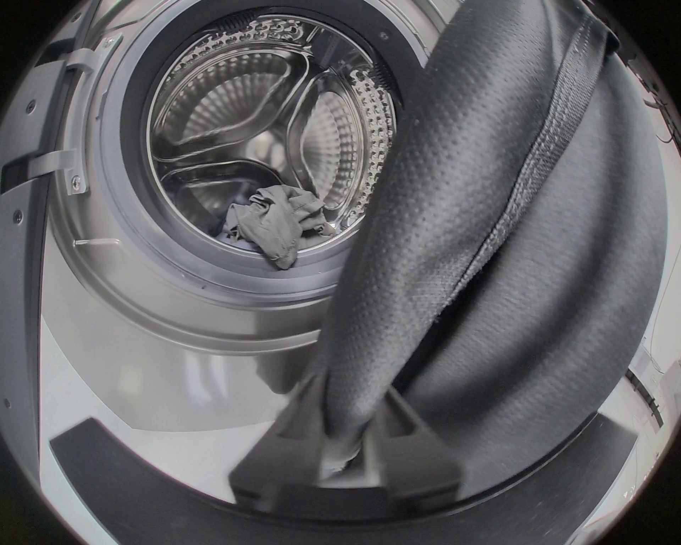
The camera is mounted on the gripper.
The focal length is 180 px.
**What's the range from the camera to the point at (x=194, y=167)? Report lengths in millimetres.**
Roughly 286 mm.

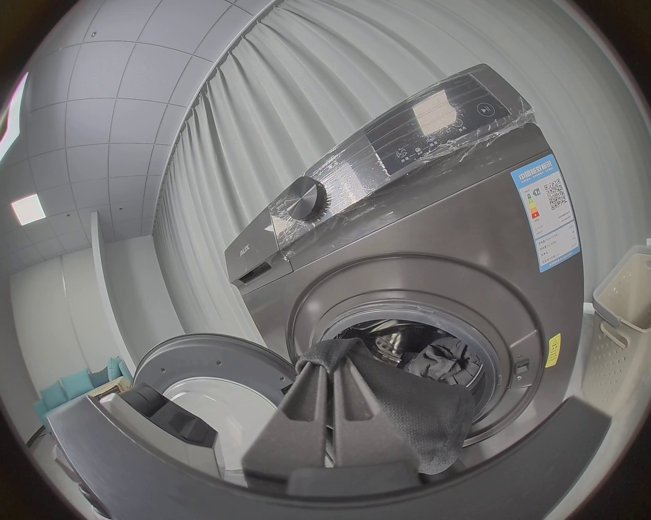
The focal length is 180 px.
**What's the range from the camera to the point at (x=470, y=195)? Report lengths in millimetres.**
Roughly 141 mm.

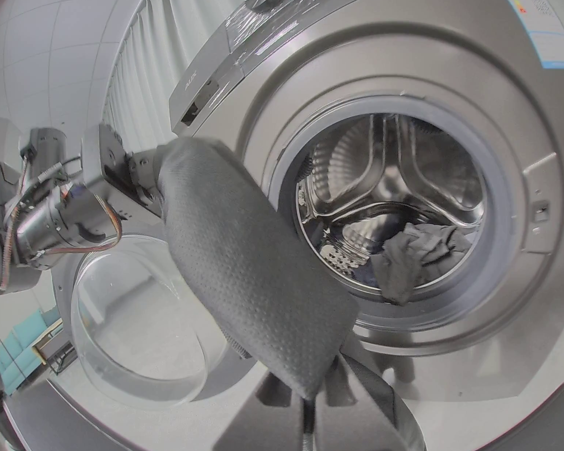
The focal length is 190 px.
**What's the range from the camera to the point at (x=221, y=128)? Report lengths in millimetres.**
Roughly 276 mm.

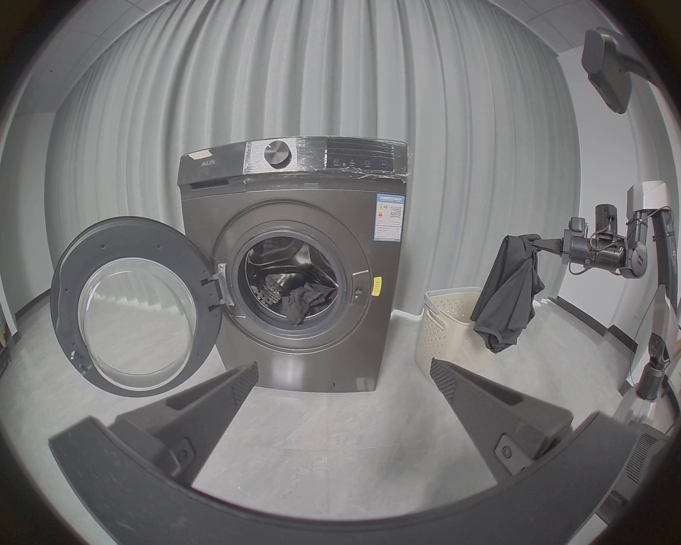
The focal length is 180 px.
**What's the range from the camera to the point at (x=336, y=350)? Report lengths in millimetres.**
Roughly 561 mm.

